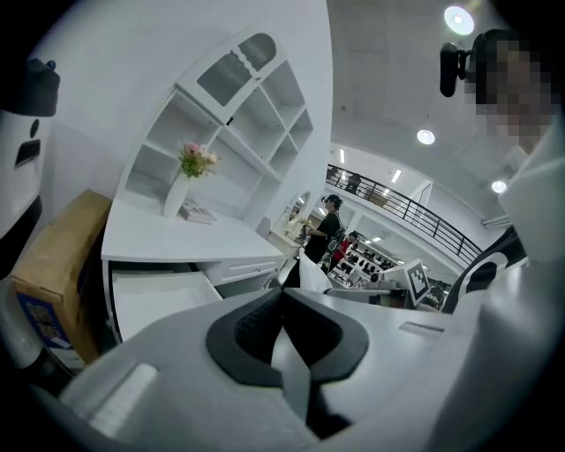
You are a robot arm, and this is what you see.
**Question:** What distance is the spot at pixel (342, 190) from the camera at? No need to be exact. Reply in plain English.
**Answer:** Relative to the camera, the spot at pixel (342, 190) sits at a depth of 4.6 metres.

**Question:** What's the distance to the spot at pixel (372, 214) from the camera position? No need to be exact. Reply in plain English.
**Answer:** The distance from the camera to the spot at pixel (372, 214) is 4.1 metres.

**Question:** How far away from the viewer does the spot at pixel (300, 110) sit? No need to be exact. Reply in plain English.
**Answer:** Seen from the camera, the spot at pixel (300, 110) lies at a depth of 0.9 metres.

**Question:** is the camera less than 1 metre away from the spot at pixel (294, 182)
Answer yes or no.
**Answer:** no

**Question:** What's the camera's distance to the spot at pixel (361, 199)? No need to be exact. Reply in plain English.
**Answer:** The image puts the spot at pixel (361, 199) at a depth of 4.2 metres.

**Question:** is the camera less than 8.1 metres away from the spot at pixel (394, 154)
Answer yes or no.
**Answer:** yes

**Question:** Compute the depth of the spot at pixel (274, 207) in camera coordinates. No need to be exact. Reply in plain English.
**Answer:** The distance from the camera to the spot at pixel (274, 207) is 1.8 metres.

**Question:** If you measured straight from the spot at pixel (300, 110) to the spot at pixel (372, 214) with a ruler, what would you get? No need to be exact. Reply in plain English.
**Answer:** The real-world distance between the spot at pixel (300, 110) and the spot at pixel (372, 214) is approximately 4.4 metres.

